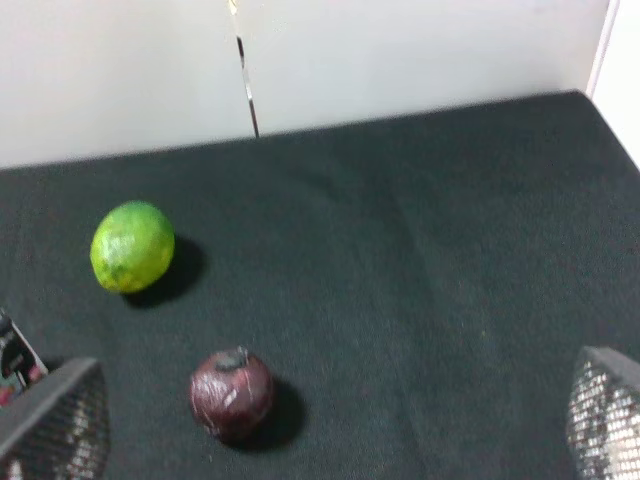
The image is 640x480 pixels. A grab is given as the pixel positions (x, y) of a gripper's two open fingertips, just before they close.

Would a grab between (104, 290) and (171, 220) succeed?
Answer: Yes

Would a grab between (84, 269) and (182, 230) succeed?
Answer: Yes

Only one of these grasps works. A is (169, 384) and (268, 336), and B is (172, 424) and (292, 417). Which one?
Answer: B

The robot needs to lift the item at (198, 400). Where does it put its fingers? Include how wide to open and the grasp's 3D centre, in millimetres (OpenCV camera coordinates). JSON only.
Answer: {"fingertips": [[180, 425], [288, 380]], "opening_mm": 80, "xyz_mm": [-58, 111, 424]}

